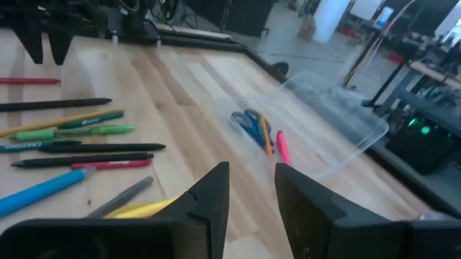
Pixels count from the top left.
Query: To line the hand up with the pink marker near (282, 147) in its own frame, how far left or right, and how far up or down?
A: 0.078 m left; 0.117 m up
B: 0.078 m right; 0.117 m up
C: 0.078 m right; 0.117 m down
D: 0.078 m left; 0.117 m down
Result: C
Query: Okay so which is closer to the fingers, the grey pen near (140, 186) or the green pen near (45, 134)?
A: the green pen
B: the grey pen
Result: B
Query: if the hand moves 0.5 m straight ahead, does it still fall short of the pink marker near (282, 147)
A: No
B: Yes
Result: A
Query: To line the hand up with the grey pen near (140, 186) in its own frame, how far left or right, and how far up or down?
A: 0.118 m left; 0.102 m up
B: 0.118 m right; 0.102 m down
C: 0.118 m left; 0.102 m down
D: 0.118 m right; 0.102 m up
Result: C
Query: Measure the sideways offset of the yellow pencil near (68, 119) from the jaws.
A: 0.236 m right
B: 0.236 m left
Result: B
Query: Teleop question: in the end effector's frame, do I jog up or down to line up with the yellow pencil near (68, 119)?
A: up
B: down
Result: B
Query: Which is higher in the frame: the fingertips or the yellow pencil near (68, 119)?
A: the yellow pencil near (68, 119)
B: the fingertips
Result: A
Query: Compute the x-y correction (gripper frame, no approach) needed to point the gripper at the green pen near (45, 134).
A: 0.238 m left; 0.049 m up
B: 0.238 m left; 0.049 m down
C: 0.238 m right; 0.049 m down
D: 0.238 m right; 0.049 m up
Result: B
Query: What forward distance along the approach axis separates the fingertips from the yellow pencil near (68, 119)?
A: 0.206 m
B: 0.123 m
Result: A
